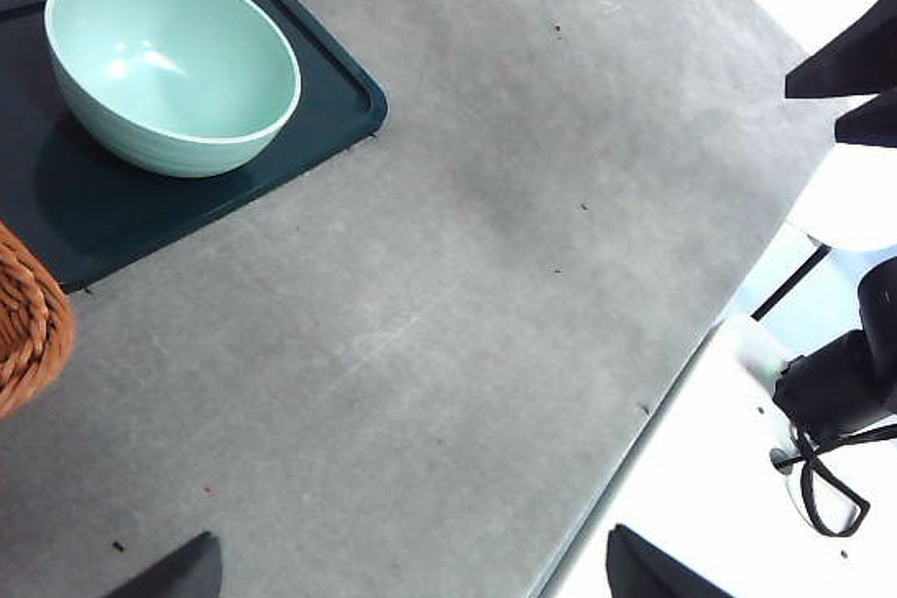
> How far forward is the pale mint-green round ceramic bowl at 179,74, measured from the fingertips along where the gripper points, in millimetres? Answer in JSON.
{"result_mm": 347}
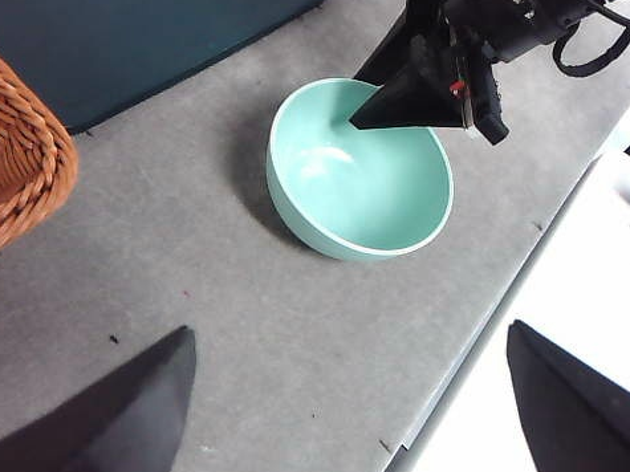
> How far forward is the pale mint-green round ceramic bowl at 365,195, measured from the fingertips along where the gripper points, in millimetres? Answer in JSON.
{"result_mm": 273}
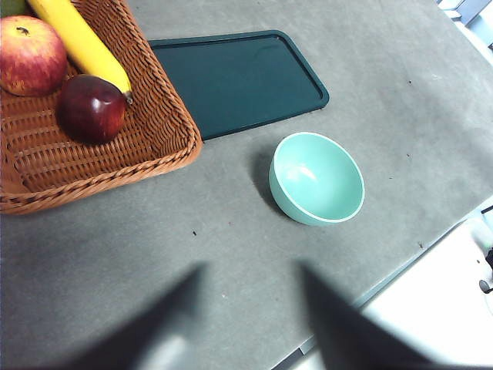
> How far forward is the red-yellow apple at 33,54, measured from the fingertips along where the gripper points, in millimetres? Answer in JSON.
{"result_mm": 238}
